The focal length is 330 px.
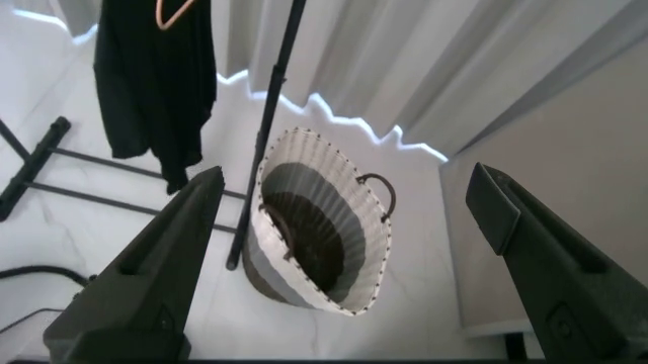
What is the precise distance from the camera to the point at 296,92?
4.512 feet

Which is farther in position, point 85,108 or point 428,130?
point 428,130

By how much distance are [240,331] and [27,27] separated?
4.533 feet

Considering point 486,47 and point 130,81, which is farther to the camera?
point 486,47

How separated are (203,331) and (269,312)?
212 millimetres

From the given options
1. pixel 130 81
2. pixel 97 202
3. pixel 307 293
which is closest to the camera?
pixel 130 81

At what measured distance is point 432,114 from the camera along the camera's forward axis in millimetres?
1453

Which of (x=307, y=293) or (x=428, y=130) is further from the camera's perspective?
(x=428, y=130)

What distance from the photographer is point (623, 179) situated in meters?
0.925

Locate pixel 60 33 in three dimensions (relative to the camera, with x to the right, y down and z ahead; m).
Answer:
(-1.020, -0.581, 1.257)

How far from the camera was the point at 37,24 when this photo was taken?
124.1 cm

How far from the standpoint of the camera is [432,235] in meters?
1.439

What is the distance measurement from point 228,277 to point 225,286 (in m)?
0.030

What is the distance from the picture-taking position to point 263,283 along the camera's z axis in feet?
3.278

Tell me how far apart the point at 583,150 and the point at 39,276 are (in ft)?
5.613

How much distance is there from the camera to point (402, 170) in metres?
1.537

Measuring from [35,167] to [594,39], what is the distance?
186.5 cm

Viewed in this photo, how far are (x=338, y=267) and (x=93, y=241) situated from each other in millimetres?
780

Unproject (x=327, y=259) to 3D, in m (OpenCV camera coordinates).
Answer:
(0.020, 0.269, 1.142)

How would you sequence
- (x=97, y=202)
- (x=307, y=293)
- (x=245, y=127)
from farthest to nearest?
1. (x=245, y=127)
2. (x=97, y=202)
3. (x=307, y=293)

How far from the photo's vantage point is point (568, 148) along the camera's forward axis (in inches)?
43.01

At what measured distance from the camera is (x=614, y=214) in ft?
3.028

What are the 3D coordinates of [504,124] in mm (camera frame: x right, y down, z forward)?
(785, -248, 1390)
